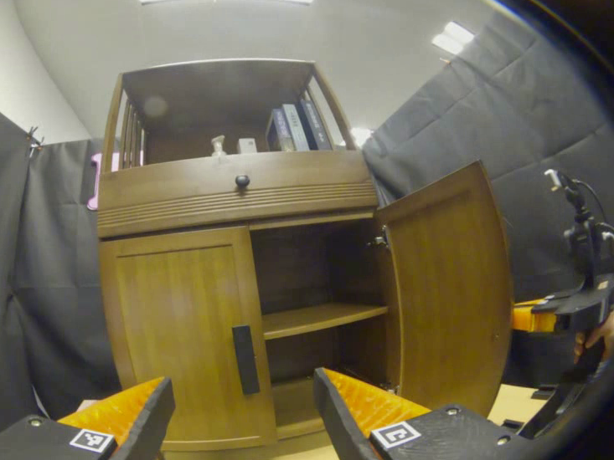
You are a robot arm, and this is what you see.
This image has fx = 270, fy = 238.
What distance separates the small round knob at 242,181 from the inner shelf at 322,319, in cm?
roughly 37.9 centimetres

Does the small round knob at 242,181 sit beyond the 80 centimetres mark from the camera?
no

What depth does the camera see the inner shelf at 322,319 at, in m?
roughly 0.575 metres

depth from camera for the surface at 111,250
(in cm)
roughly 40.1 centimetres

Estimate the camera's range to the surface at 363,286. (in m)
roughly 0.707 metres

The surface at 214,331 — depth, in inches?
roughly 17.0 inches

